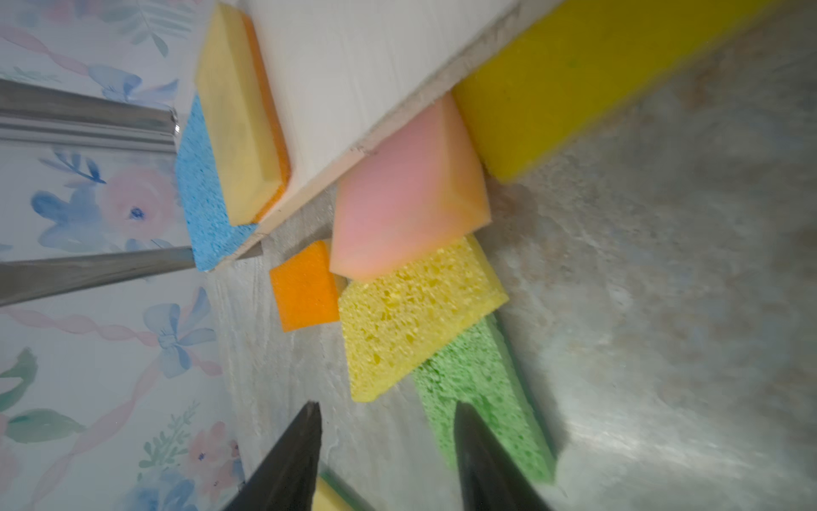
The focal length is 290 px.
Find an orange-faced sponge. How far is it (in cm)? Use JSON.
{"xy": [307, 290], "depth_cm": 27.9}
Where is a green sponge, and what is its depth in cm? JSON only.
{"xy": [469, 373], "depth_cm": 17.1}
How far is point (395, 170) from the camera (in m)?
0.145
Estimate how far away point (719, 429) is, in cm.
11.3
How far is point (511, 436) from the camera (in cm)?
15.3
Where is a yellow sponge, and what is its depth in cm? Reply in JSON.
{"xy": [407, 313], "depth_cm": 16.2}
